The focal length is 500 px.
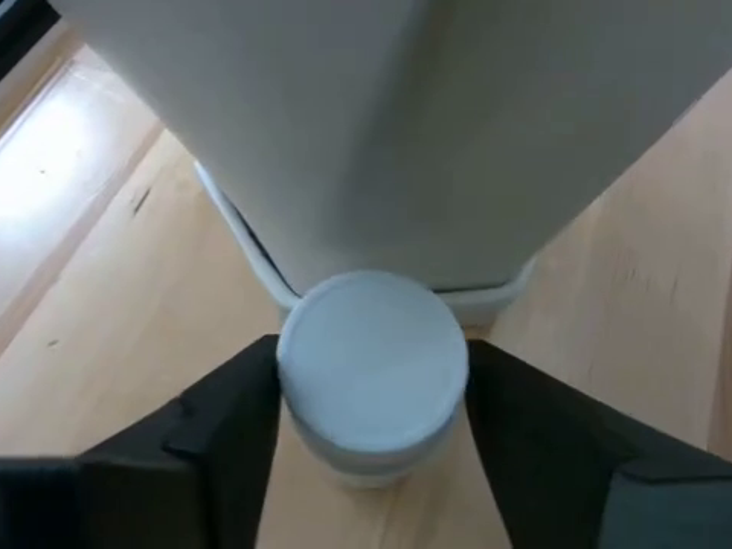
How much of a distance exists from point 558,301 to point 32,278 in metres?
0.193

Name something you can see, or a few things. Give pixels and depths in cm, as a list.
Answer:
- white pill bottle (374,378): 9.0 cm

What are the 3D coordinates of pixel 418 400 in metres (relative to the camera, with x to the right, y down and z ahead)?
(0.009, 0.023, 0.089)

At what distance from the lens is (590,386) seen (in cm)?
15.8

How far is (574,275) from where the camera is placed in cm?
17.6

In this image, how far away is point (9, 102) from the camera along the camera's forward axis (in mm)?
222

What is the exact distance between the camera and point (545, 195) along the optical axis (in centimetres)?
10.5

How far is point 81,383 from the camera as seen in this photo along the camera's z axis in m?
0.161

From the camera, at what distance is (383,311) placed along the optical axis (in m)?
0.096

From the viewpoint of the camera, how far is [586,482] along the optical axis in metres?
0.065

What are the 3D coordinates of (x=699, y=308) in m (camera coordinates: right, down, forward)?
(0.110, 0.011, 0.169)

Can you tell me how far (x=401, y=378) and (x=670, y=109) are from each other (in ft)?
0.219

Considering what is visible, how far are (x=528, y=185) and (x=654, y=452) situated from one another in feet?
0.173

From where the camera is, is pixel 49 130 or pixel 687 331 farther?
pixel 49 130

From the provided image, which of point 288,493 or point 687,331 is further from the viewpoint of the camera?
point 687,331

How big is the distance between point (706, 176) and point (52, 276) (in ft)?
0.821

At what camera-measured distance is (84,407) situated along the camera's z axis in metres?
0.158

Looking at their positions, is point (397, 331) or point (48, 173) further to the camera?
point (48, 173)
